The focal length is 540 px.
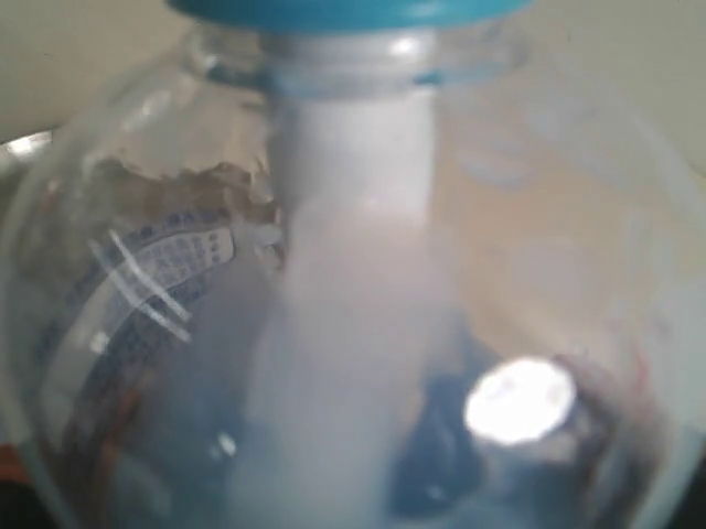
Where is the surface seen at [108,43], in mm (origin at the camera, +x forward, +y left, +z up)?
(460, 203, 168)

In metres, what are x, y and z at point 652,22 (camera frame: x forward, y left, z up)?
(0.415, -0.228, 0.167)

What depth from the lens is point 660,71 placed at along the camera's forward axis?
1.402ft

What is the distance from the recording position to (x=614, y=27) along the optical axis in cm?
43.8

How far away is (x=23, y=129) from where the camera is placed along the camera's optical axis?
1.240ft

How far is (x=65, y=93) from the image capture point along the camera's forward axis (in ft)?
1.347

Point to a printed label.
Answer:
[164,265]

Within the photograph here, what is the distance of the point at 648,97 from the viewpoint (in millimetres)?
444

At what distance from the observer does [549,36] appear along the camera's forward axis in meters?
0.479

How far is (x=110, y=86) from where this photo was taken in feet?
1.305

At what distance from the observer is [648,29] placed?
0.421 meters
